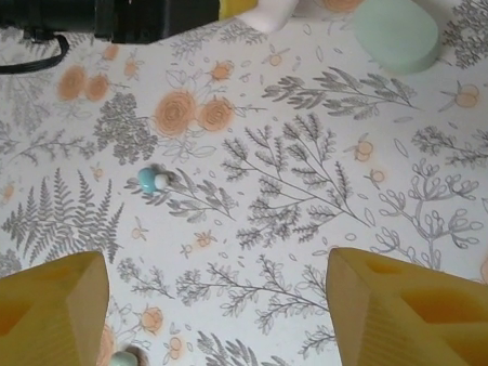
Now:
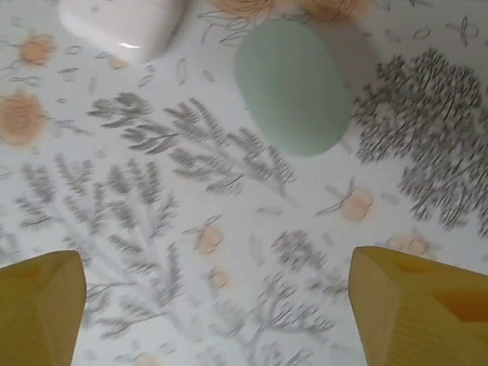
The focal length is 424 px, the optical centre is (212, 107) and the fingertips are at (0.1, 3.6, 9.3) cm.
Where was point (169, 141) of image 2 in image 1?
[320, 96]
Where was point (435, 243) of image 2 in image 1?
out of view
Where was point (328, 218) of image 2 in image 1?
[448, 111]
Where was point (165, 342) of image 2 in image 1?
[347, 233]
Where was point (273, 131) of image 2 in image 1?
[391, 63]
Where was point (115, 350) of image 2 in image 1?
[311, 248]
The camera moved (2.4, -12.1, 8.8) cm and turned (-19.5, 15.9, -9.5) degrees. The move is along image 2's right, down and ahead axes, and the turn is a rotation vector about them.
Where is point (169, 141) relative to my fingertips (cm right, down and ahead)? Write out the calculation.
Match in image 1: (320, 96)
Lens distortion: small
With the camera's turn undone = (320, 96) rotated by (19.5, -15.9, 9.5) degrees = (215, -44)
Shift in y = -44 - 141 = -185 px
Pixels from centre = -44 - 107 = -151 px
Depth = (focal length × move down - pixels from centre × move ahead) / shift = (424 × (-12.1) - (-151) × 8.8) / (-185) = (-5130.4 - (-1328.8)) / (-185) = -3801.6 / (-185) = 20.5 cm
Right of the camera = (x - centre x) × depth / focal length = (169 - 212) × 20.5 / 424 = -2.1 cm
Down from the camera = (y - centre y) × depth / focal length = (141 - 107) × 20.5 / 424 = 1.6 cm
Offset = (right, down, depth) - fingertips = (-2.1, 1.6, 20.5) - (0.1, 3.6, 9.3) = (-2.2, -2.0, 11.2) cm
Would the fingertips close on that exact spot? no
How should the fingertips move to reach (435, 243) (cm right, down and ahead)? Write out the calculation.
Match in image 1: out of view, so can't triangulate
Depth ≈ 18.0 cm
Right of the camera = (x - centre x) × depth / focal length = (435 - 212) × 18.0 / 424 = 9.5 cm
Down from the camera = (y - centre y) × depth / focal length = (243 - 107) × 18.0 / 424 = 5.8 cm
Offset = (right, down, depth) - fingertips = (9.5, 5.8, 18.0) - (0.1, 3.6, 9.3) = (9.4, 2.2, 8.7) cm
Would the fingertips close on that exact spot? no
